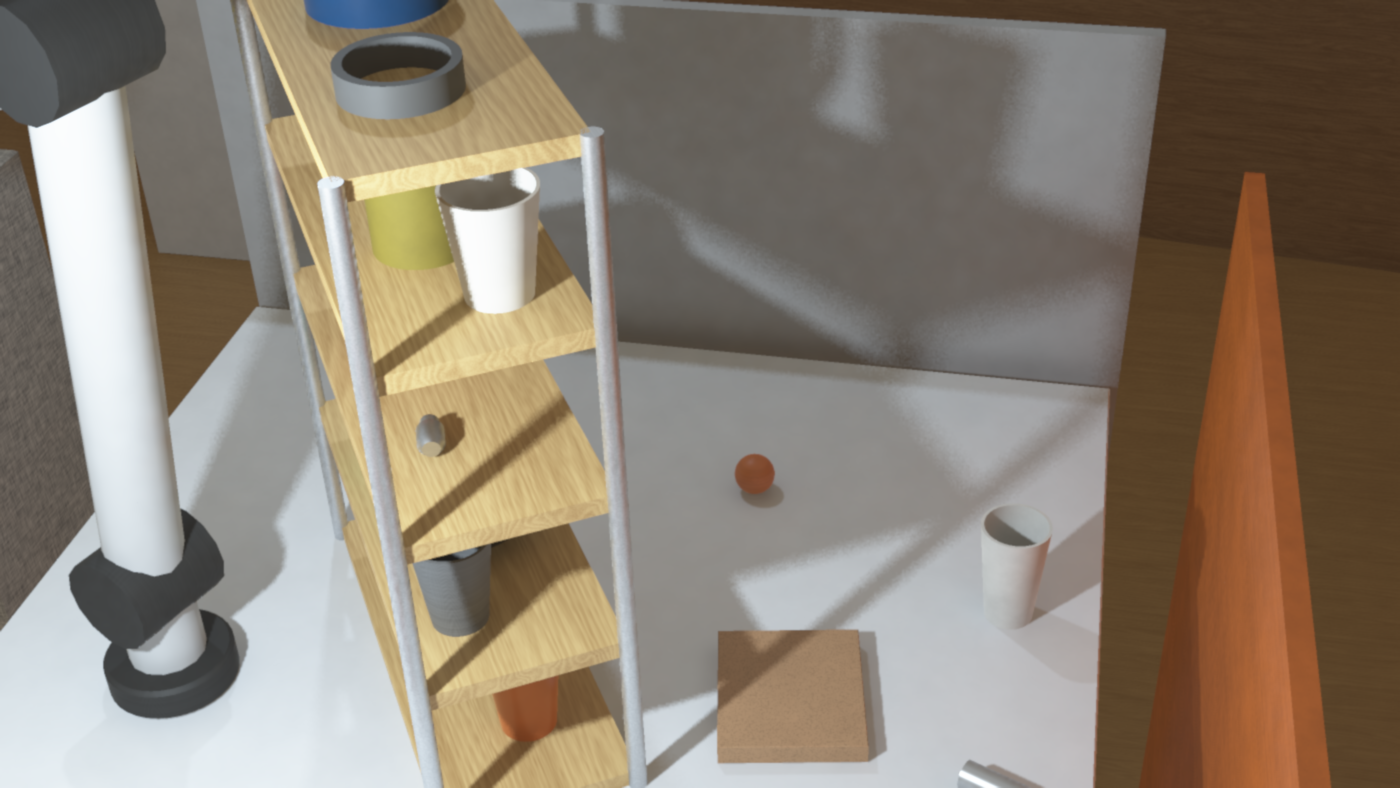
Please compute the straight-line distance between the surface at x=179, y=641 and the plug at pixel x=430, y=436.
0.39 meters
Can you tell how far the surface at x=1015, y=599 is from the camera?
1.63 meters
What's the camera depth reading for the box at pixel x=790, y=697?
1.56 meters
